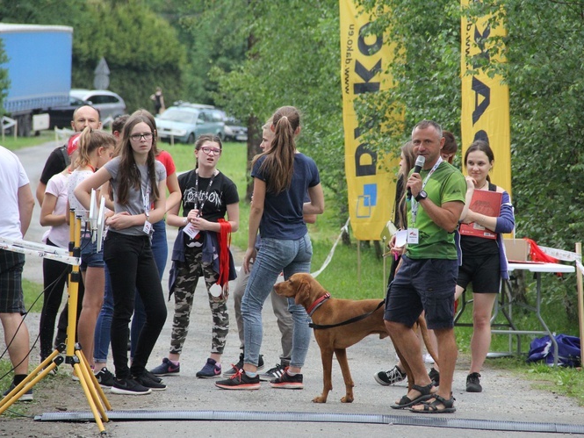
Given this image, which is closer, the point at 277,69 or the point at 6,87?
the point at 277,69

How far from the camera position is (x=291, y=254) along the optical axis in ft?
46.9

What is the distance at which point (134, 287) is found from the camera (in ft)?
44.9

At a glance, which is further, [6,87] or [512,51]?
[6,87]

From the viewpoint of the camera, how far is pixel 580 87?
17.6m

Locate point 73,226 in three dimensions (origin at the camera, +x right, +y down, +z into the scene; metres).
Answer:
(-1.42, 0.05, 12.42)

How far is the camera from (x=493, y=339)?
20.7 m

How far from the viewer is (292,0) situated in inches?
1508

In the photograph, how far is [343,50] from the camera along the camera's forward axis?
26746mm

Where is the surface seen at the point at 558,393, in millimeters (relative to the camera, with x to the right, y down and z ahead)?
(2063, 1355, 14840)

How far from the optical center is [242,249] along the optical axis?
3848cm

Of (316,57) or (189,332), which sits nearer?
(189,332)

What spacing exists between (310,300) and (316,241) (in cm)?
2968

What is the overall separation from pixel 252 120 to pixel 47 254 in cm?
3879

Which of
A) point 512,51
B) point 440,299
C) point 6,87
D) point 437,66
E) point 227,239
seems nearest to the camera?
point 440,299

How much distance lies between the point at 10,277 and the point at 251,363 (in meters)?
2.24

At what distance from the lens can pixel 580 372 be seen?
16.5m

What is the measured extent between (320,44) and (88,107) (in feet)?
71.3

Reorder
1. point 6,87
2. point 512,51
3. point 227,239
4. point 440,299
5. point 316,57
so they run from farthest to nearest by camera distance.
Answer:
point 6,87
point 316,57
point 512,51
point 227,239
point 440,299

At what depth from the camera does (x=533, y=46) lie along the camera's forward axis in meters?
19.0

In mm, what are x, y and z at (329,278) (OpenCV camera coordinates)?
(611, 966, 30981)

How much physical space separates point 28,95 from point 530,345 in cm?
6215

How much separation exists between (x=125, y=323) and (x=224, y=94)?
37.3 metres
